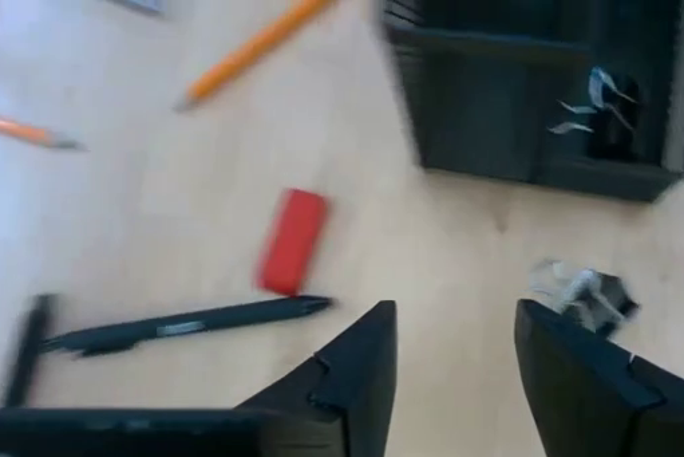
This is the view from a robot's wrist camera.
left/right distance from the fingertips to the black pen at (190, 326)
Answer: Looks like 11.2 centimetres left.
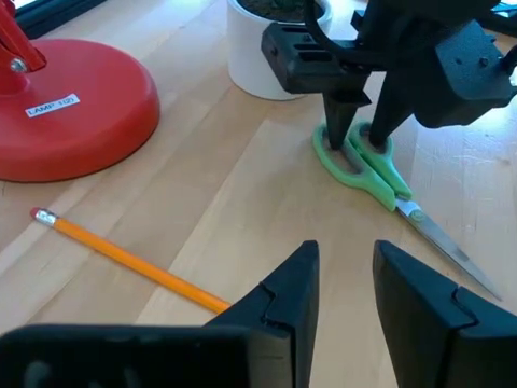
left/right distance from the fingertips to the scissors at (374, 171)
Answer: Looks like 4.6 centimetres right.
